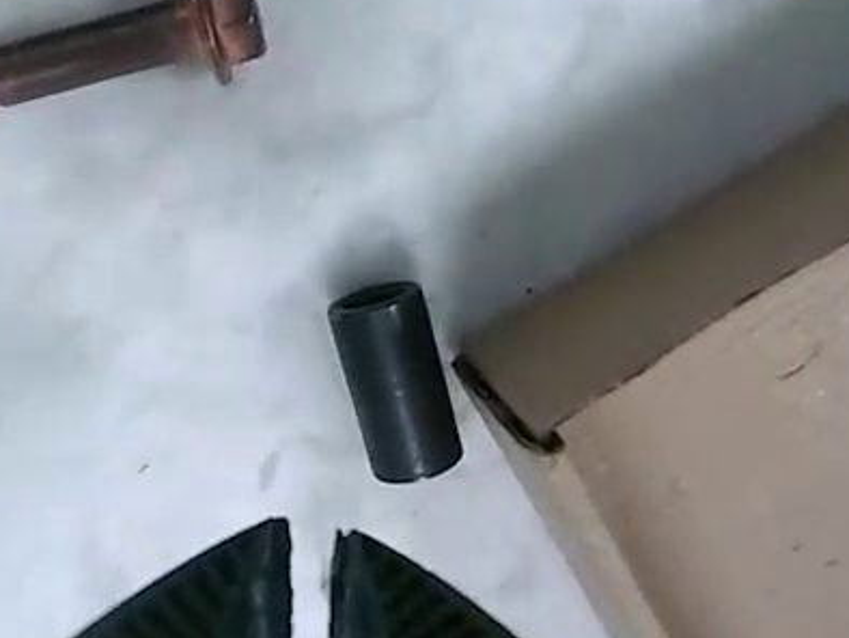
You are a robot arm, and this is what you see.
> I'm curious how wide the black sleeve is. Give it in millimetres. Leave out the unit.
17
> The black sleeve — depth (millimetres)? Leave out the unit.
170
